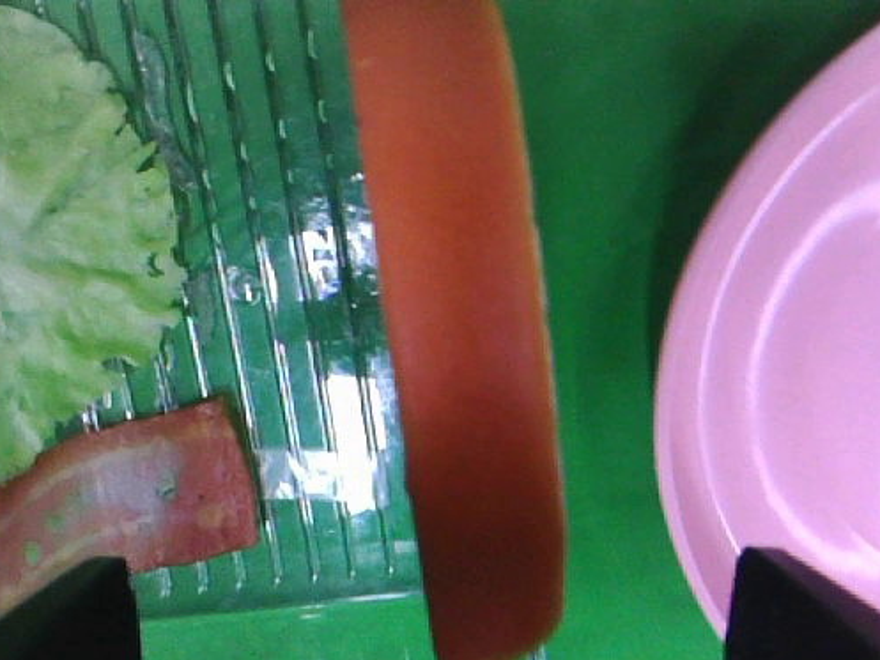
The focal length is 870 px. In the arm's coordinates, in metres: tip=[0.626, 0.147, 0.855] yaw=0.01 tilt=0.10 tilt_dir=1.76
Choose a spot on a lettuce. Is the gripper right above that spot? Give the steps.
Lettuce: at (22, 229)
Spot straight below the gripper: (429, 615)
Offset right in the image ≈ -0.102 m
Offset up in the image ≈ 0.040 m
Image right, in the arm's axes = (cos(yaw), sin(yaw)) = (cos(0.01), sin(0.01)) = (1.000, 0.010)
Image up, in the arm's axes = (-sin(yaw), cos(yaw)) = (-0.010, 1.000)
Move = offset right × image right + offset up × image up = -0.102 × (1.000, 0.010) + 0.040 × (-0.010, 1.000) = (-0.102, 0.039) m
Target = tip + move = (0.626, 0.147) + (-0.102, 0.039) = (0.524, 0.186) m
Length of the move = √((-0.102)² + 0.039²) = 0.109 m
Lined up (within 0.02 m)? 0.109 ≥ 0.02, so no
